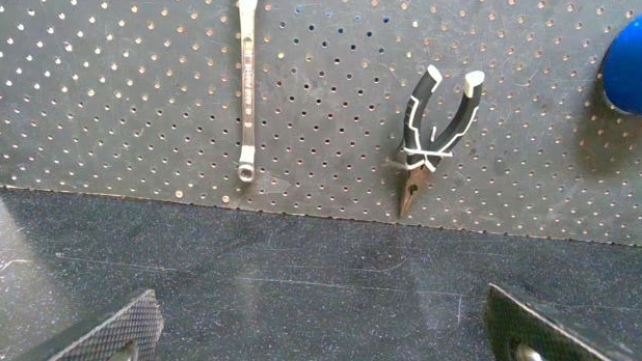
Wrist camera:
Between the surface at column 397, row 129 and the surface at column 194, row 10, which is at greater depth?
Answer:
The more distant is the surface at column 397, row 129.
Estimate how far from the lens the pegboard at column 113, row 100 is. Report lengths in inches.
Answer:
12.6 inches or so.
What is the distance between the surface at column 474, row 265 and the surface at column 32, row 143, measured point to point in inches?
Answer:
Approximately 18.5 inches.
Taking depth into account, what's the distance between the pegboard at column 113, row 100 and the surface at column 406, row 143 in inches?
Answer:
That's roughly 11.2 inches.
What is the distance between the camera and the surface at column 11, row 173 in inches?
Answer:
Its depth is about 14.0 inches.
